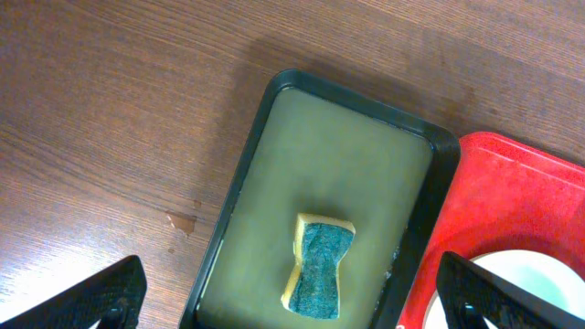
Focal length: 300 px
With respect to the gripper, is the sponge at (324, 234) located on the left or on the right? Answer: right
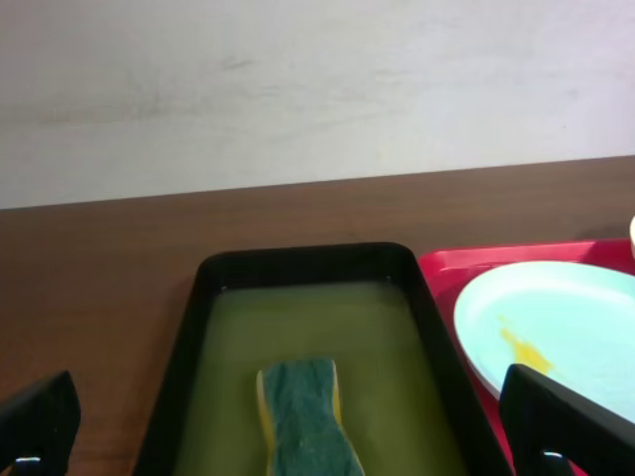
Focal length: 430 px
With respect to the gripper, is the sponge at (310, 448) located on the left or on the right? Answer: right
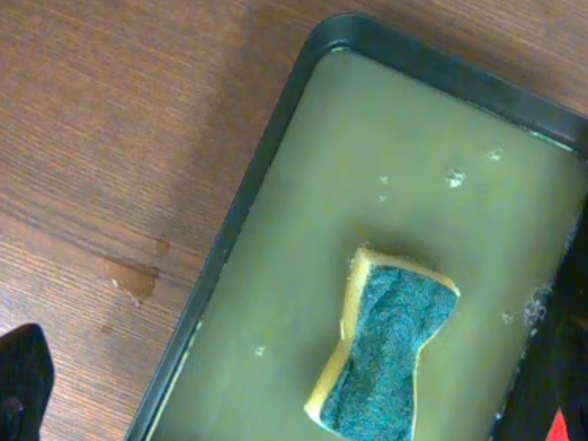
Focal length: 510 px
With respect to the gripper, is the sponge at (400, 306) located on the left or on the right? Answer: right
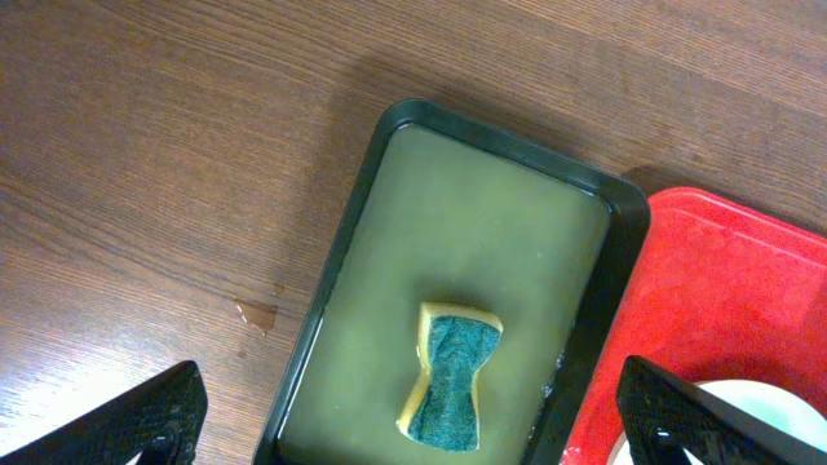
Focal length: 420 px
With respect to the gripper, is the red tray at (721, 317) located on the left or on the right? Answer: right
